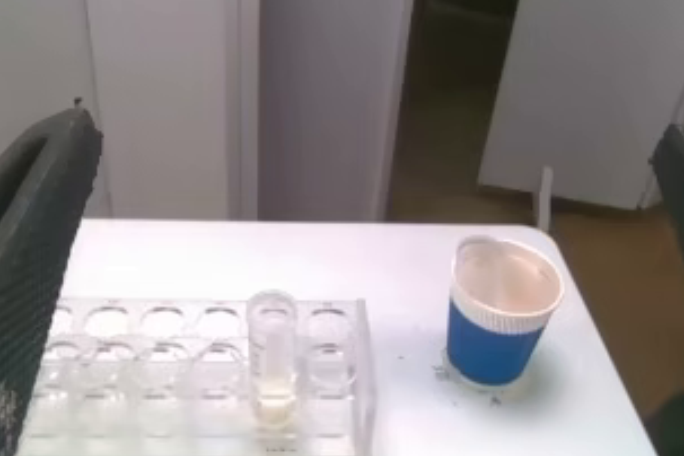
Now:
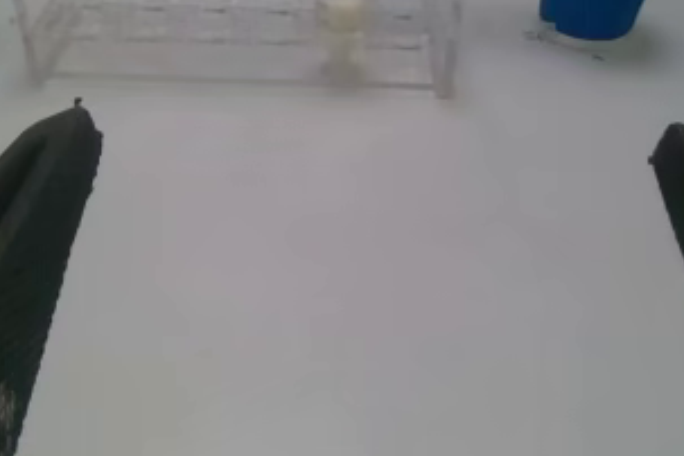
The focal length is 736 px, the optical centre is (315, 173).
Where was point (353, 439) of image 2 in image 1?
out of view
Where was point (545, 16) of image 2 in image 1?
[451, 360]
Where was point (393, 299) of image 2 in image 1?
out of view
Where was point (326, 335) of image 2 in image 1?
out of view
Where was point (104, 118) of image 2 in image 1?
out of view
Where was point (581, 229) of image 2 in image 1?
out of view
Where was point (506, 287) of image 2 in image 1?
out of view
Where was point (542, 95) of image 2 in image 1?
[447, 455]
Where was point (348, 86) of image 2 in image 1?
[282, 453]
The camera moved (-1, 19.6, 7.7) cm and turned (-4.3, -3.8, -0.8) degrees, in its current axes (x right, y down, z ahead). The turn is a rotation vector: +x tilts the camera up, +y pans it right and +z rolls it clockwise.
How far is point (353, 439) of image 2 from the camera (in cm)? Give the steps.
Same point in image 1: out of view, so can't triangulate
Estimated depth ~ 25.3 cm
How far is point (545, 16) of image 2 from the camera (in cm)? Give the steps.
Same point in image 1: (451, 360)
Lens distortion: small
Corrected for the turn = (451, 360) rotated by (4.3, 3.8, 0.8) degrees = (497, 307)
Parallax in y = 307 - 16 = 291 px
Pixels from centre = 307 - 173 = 134 px
Depth = (focal length * move down - pixels from centre * move ahead) / parallax = (736 * 19.6 - 134 * 7.7) / 291 = (14425.6 - 1031.8) / 291 = 13393.8 / 291 = 46.0 cm
